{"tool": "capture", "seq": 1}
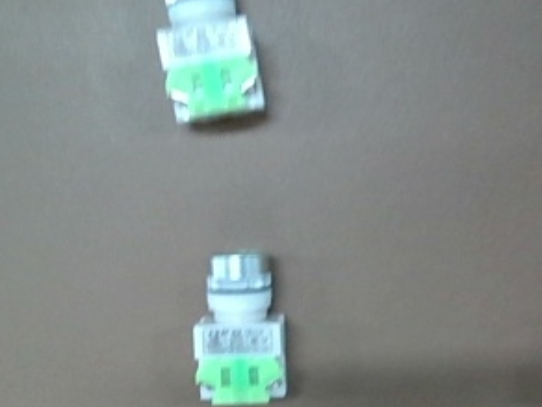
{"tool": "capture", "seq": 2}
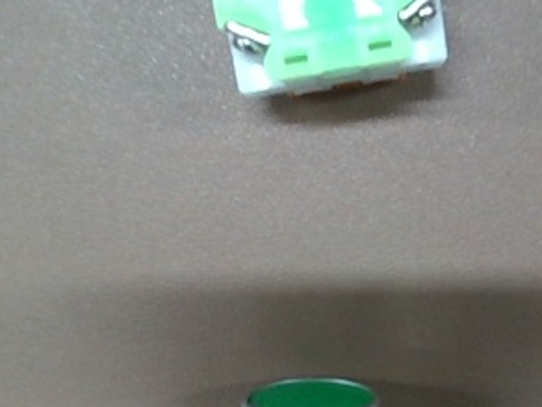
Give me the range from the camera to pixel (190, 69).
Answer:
149mm
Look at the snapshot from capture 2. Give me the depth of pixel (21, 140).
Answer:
155mm
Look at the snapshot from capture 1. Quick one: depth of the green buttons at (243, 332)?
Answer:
300mm
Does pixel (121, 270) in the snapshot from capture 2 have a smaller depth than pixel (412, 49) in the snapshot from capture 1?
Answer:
yes
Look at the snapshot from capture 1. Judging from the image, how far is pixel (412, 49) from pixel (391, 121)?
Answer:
33mm
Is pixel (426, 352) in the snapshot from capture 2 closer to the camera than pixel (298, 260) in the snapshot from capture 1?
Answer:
yes
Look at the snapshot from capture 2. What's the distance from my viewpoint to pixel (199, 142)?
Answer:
150mm
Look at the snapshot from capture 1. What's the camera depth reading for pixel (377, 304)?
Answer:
324mm
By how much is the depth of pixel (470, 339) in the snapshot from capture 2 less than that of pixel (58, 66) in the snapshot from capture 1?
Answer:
185mm
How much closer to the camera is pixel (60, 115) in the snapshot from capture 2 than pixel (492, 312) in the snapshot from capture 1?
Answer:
167mm
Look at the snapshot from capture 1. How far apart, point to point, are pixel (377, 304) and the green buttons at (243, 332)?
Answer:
65mm
